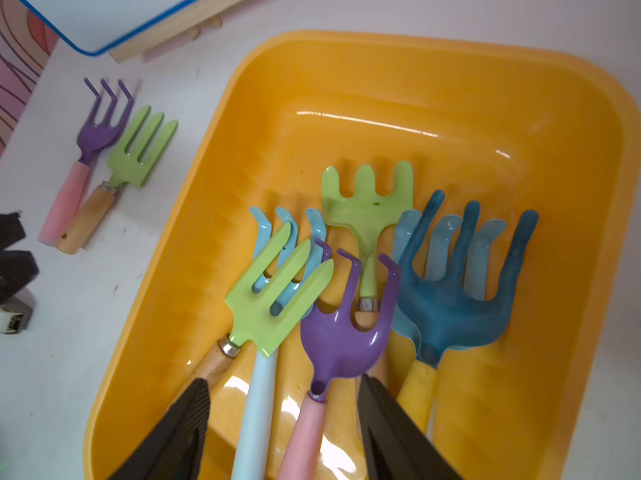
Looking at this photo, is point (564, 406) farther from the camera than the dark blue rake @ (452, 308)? no
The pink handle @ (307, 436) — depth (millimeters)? 194 mm
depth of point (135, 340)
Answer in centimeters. 19.8 cm
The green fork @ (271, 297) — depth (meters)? 0.221 m
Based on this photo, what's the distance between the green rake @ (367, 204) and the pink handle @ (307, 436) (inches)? 6.8 in
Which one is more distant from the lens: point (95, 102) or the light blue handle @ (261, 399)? point (95, 102)
